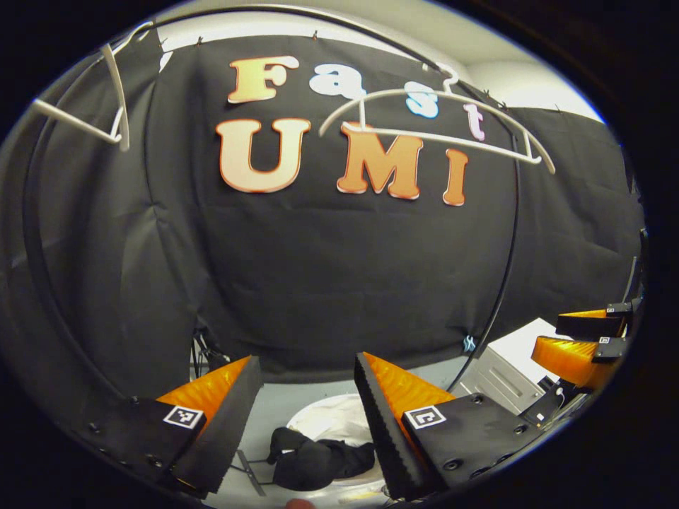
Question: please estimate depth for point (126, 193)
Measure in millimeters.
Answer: Estimated at 460 mm.

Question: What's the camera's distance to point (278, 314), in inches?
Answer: 33.3 in.

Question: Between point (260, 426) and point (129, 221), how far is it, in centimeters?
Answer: I'd say 102.0 cm.

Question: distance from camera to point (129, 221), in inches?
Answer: Close to 19.0 in.

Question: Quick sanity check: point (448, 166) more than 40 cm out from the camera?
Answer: Yes

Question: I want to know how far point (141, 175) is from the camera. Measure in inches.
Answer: 19.9 in.

